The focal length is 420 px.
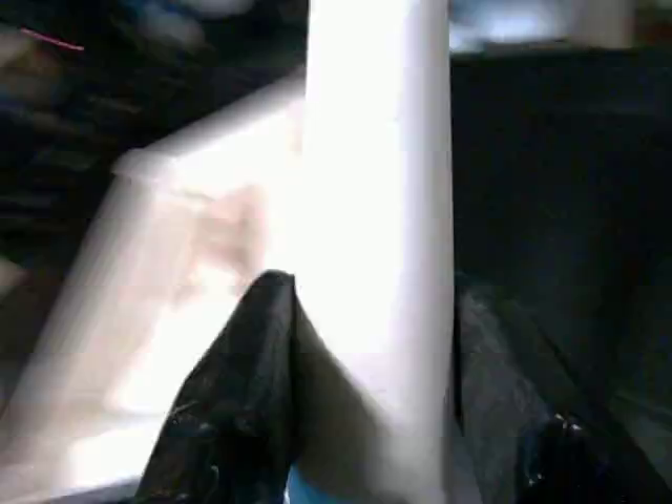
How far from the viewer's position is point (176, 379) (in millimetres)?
383

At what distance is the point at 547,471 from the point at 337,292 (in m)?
0.048

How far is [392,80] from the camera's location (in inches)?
3.67

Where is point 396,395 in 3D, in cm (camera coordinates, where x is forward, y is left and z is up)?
(8.4, -1.2, -2.8)

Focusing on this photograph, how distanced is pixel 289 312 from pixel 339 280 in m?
0.013

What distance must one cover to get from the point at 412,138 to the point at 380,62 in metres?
0.019

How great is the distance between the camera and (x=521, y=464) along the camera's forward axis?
67 millimetres

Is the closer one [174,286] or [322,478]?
[322,478]

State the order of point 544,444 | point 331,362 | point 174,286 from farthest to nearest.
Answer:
point 174,286, point 331,362, point 544,444

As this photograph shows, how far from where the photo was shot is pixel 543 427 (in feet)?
0.204

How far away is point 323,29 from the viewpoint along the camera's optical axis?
0.099 metres

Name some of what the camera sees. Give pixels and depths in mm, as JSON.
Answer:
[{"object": "leg", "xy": [378, 210], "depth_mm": 89}]

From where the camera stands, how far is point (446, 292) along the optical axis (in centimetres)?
9.2

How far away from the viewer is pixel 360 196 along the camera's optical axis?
0.294ft

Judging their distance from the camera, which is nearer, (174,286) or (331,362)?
(331,362)

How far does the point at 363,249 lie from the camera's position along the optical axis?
88 millimetres

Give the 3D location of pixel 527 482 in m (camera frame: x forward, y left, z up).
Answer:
(0.065, -0.030, -0.036)

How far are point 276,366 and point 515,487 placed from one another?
4.5 cm
